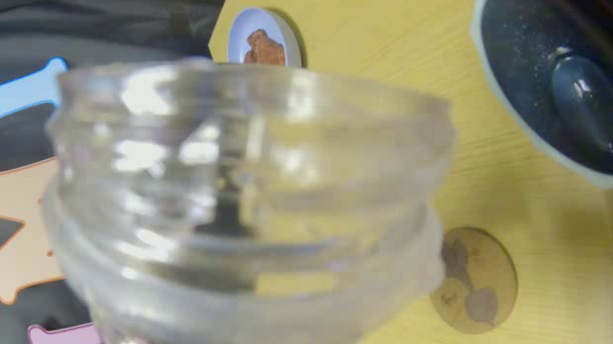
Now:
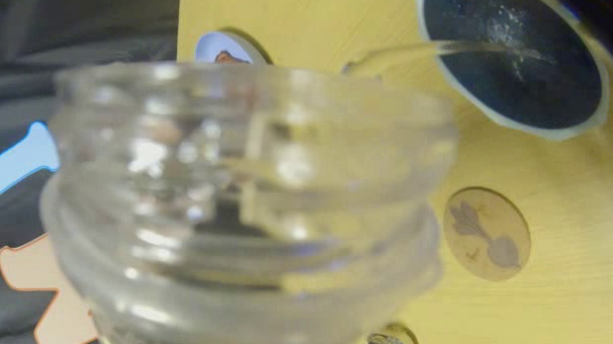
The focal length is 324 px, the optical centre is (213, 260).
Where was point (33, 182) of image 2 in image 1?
[34, 113]
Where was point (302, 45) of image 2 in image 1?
[344, 37]
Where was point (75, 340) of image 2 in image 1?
[27, 278]
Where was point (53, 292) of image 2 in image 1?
[20, 224]
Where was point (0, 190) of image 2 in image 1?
[0, 114]
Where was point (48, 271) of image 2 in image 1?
[23, 203]
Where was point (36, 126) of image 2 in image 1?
[55, 62]
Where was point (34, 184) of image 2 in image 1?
[34, 115]
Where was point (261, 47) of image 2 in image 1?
[300, 35]
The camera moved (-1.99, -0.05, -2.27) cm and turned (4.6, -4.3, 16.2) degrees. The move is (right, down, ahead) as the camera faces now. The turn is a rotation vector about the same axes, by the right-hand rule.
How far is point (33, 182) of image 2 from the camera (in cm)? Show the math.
Same point in image 1: (34, 113)
Lens distortion: too large to triangulate
Depth by eye ≈ 72.0 cm
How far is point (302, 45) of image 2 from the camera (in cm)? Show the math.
Same point in image 1: (344, 37)
Lens distortion: too large to triangulate
Depth by eye ≈ 25.3 cm
